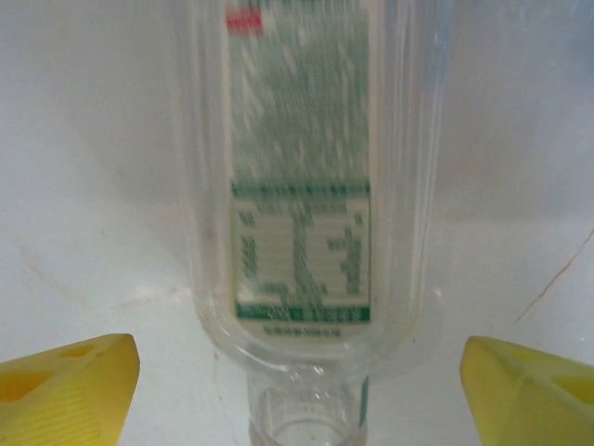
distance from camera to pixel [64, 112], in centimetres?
It's roughly 12.8 centimetres from the lens.
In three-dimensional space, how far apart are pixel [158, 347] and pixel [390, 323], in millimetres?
The distance is about 99 millimetres.
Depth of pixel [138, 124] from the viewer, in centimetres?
Depth: 12.7 centimetres.
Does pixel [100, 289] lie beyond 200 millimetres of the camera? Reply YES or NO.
NO
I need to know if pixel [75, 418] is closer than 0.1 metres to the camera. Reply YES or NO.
YES
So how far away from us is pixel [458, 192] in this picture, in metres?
Its depth is about 0.126 metres.
